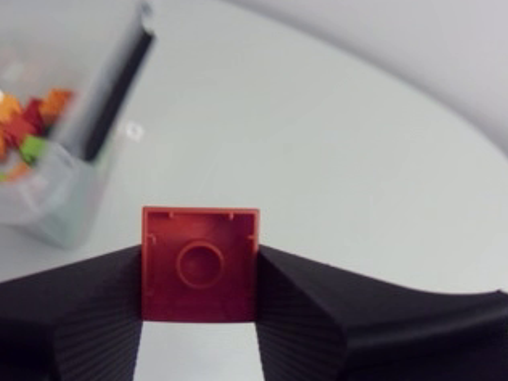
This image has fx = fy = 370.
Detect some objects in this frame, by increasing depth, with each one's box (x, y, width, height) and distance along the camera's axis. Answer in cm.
green toy block: [19, 135, 28, 31]; 30.6 cm
orange toy block: [39, 88, 35, 37]; 31.9 cm
orange toy block: [3, 116, 34, 32]; 32.0 cm

